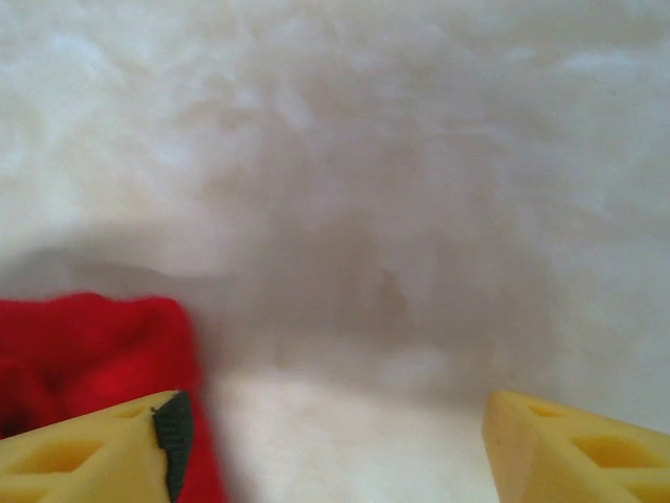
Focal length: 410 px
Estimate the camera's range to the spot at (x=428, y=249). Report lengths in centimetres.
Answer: 11.0
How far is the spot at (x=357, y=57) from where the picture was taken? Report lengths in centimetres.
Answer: 11.5
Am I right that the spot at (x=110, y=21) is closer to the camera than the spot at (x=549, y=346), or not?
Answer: no
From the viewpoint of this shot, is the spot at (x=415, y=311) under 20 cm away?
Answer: yes
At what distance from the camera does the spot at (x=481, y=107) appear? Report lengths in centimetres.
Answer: 11.0
